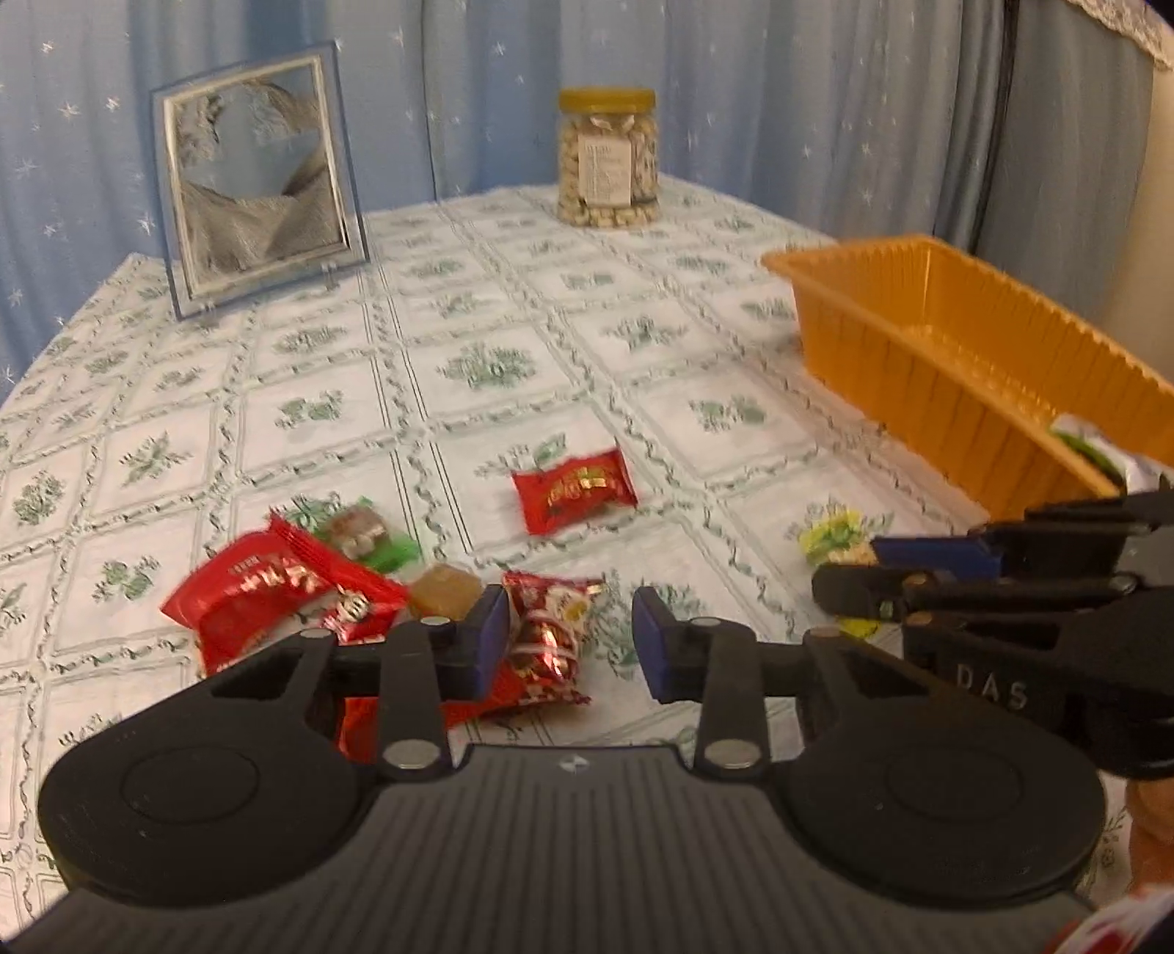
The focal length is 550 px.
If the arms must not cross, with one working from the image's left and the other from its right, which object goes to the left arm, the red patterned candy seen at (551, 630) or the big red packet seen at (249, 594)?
the big red packet
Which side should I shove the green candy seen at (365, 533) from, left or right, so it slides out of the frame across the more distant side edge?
left
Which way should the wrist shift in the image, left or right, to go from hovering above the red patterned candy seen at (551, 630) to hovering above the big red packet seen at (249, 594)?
left
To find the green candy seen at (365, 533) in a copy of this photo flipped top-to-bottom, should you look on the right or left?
left
